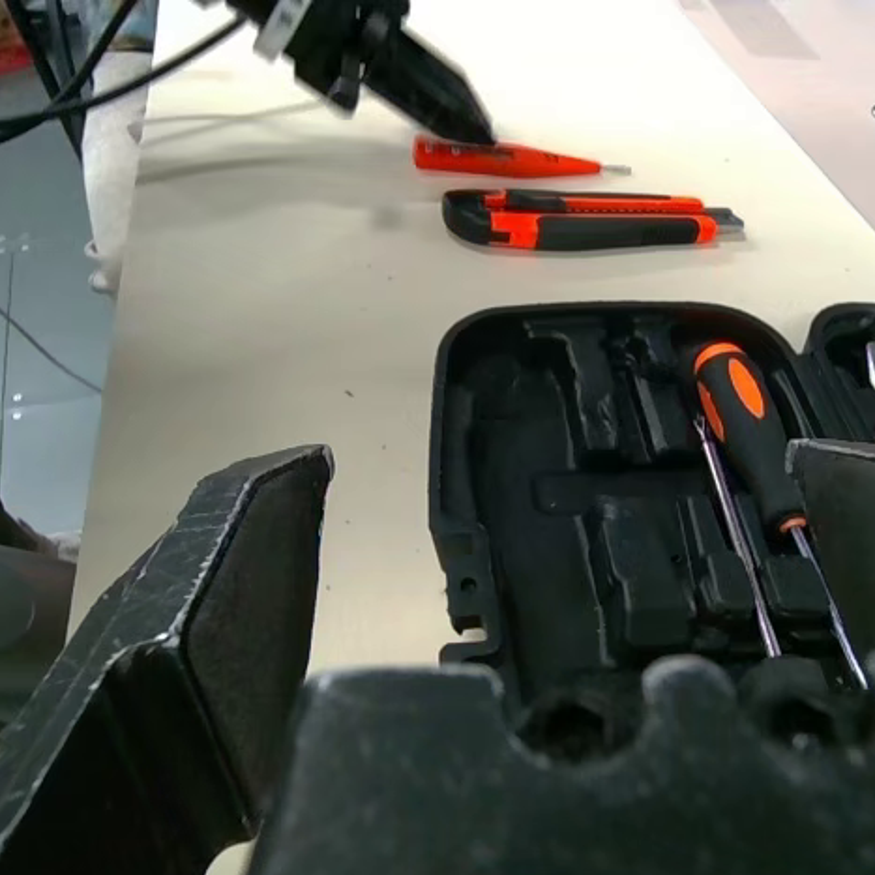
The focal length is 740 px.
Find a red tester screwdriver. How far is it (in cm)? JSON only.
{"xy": [510, 160], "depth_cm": 39.7}
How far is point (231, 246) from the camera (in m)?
0.344
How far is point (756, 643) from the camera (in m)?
0.215
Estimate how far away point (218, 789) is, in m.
0.063
